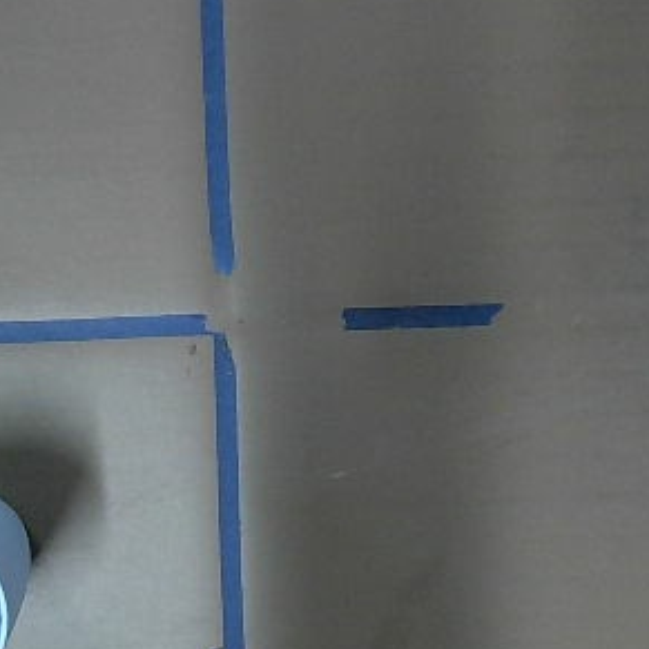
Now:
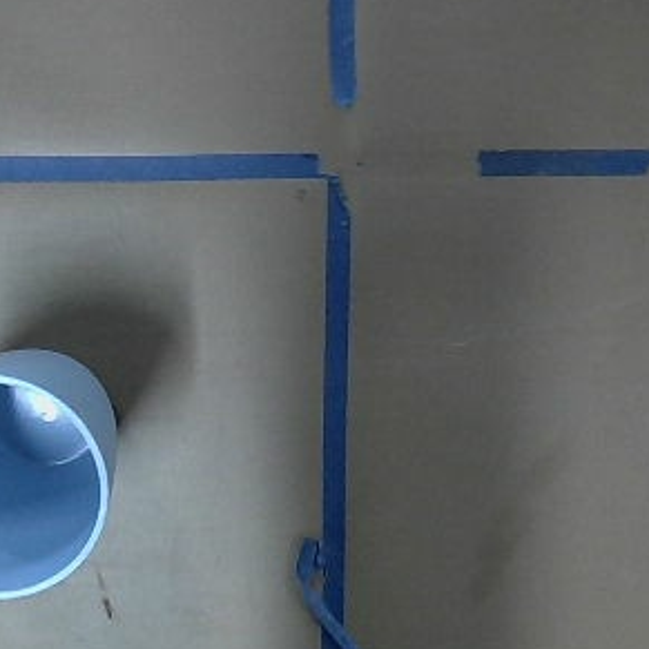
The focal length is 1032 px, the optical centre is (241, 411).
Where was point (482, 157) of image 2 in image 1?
[346, 313]
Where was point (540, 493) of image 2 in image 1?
[419, 607]
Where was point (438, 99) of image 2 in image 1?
[304, 266]
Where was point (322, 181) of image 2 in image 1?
[209, 338]
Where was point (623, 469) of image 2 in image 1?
[491, 583]
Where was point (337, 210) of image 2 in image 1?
[224, 362]
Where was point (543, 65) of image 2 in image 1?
[392, 236]
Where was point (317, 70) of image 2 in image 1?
[200, 245]
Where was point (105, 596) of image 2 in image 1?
out of view
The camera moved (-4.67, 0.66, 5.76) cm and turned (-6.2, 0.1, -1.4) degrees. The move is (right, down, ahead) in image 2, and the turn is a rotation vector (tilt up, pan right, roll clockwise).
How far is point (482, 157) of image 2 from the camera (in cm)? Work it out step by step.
Match in image 1: (346, 313)
Lens distortion: small
Without the rotation = (346, 313) rotated by (6.2, -0.1, 1.4) degrees = (350, 201)
Disparity in x = 350 - 482 = -132 px
Pixels from centre = 350 - 241 = 109 px
Depth = (focal length · move right - pixels from centre · move ahead) / disparity = (1032 · (-4.67) - 109 · 5.76) / (-132) = (-4819.44 - 627.84) / (-132) = -5447.28 / (-132) = 41.3 cm
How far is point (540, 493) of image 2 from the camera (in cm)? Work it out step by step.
Match in image 1: (419, 607)
Lens distortion: small
Without the rotation = (419, 607) rotated by (6.2, -0.1, 1.4) degrees = (411, 497)
Disparity in x = 411 - 540 = -129 px
Pixels from centre = 411 - 241 = 170 px
Depth = (focal length · move right - pixels from centre · move ahead) / disparity = (1032 · (-4.67) - 170 · 5.76) / (-129) = (-4819.44 - 979.2) / (-129) = -5798.64 / (-129) = 45.0 cm
